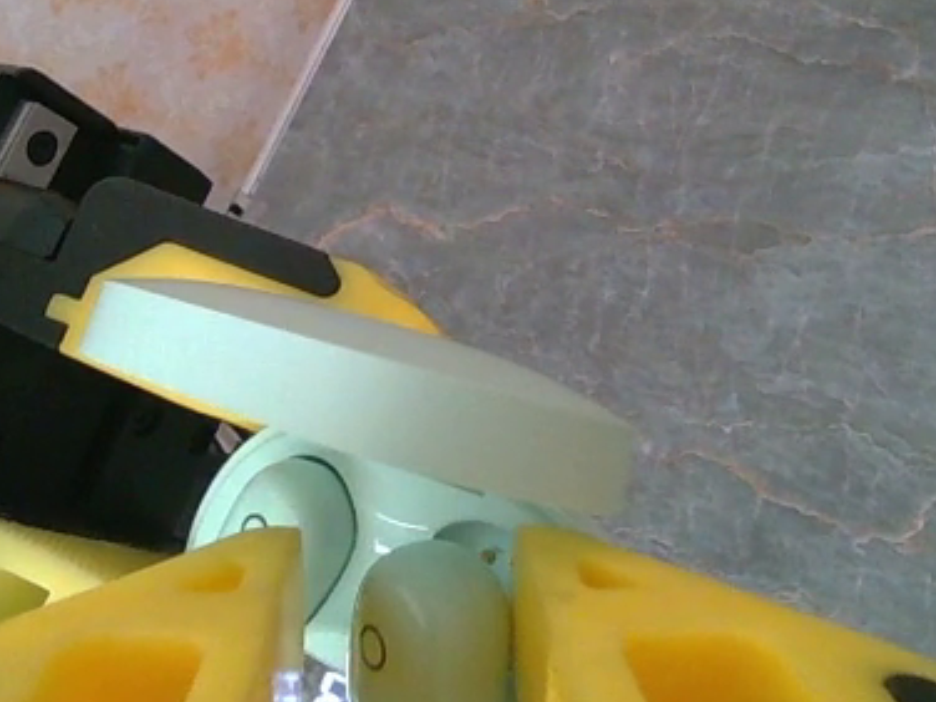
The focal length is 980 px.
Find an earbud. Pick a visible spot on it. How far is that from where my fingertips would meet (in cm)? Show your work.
Where the fingertips would meet: pixel (412, 572), depth ≈ 9.3 cm
Earbud: pixel (429, 638), depth ≈ 8.4 cm
Forward = object depth - fingertip depth = 8.4 - 9.3 = -0.9 cm
Right of the fingertips ≈ 0.1 cm
Down from the fingertips ≈ 0.2 cm
Total distance = √(forward² + right² + down²) = √((-0.9)² + 0.1² + 0.2²) = 0.9 cm
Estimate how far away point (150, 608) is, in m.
0.073
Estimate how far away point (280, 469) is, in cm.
11.4
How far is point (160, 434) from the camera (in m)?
0.175
